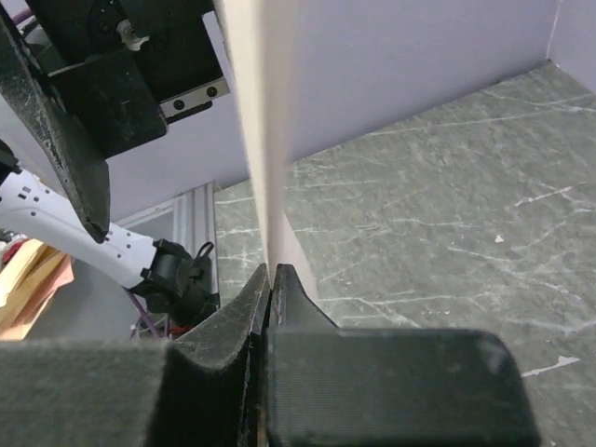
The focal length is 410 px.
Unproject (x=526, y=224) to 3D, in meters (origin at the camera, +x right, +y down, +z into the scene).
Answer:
(0.325, 0.002, 0.576)

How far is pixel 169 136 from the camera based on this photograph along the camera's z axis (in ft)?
2.51

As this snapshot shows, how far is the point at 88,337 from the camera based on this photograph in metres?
0.71

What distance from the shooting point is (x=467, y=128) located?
72.5cm

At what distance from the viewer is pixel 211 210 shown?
2.652 ft

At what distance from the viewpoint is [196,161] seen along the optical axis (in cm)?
81.8

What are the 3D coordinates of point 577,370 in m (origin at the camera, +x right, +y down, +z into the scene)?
(0.312, 0.163, 0.450)

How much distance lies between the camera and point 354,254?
0.64 m

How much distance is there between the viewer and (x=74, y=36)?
20.0 cm

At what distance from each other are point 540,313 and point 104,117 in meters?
0.52

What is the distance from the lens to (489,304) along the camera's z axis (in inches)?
20.65

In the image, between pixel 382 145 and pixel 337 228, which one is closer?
pixel 337 228

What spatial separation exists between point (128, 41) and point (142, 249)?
386mm

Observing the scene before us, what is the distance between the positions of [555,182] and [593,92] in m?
0.22

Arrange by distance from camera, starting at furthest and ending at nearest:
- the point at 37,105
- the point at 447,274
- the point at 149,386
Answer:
the point at 447,274
the point at 37,105
the point at 149,386

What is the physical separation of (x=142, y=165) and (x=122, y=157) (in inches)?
1.57

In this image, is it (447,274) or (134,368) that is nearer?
(134,368)
